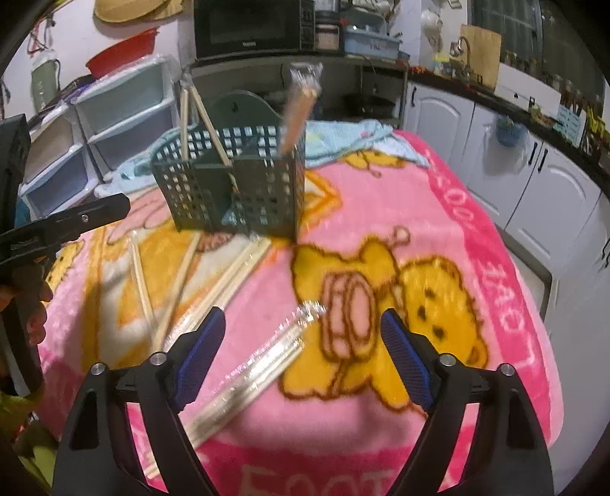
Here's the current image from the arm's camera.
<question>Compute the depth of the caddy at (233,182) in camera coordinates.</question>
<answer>~23.9 cm</answer>
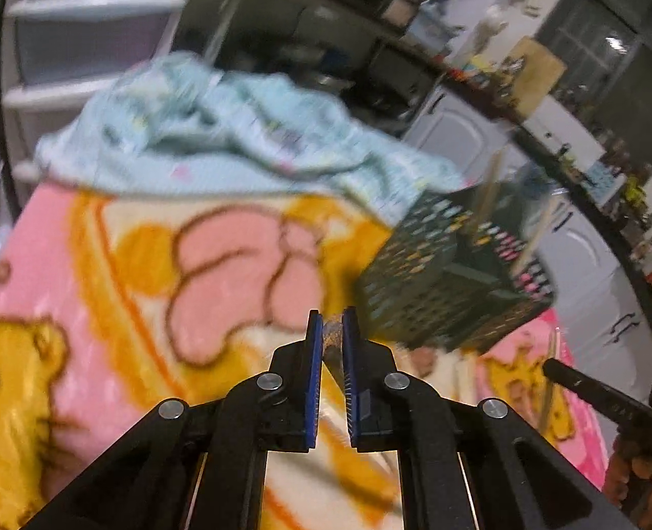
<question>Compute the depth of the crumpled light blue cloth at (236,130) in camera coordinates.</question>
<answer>~32.0 cm</answer>
